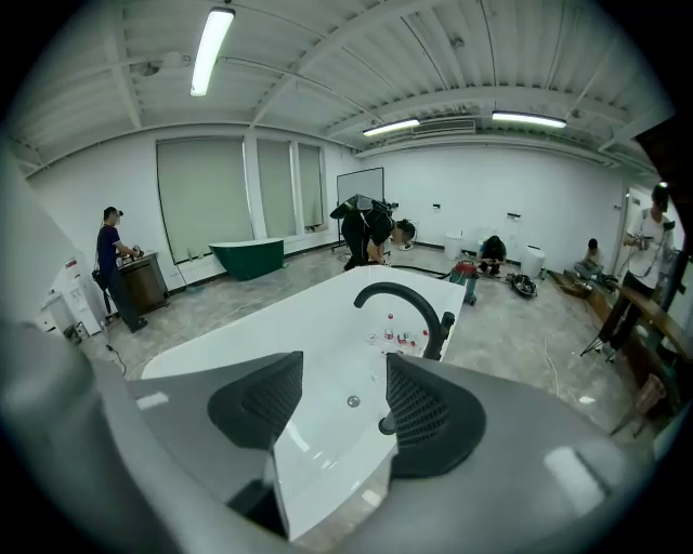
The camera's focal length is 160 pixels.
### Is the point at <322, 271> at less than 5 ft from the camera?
no

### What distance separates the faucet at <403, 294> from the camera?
about 1.0 ft

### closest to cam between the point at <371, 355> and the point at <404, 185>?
the point at <371, 355>

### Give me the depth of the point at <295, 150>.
about 10.2 ft

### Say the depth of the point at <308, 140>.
about 10.6 ft

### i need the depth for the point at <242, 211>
about 9.4 ft

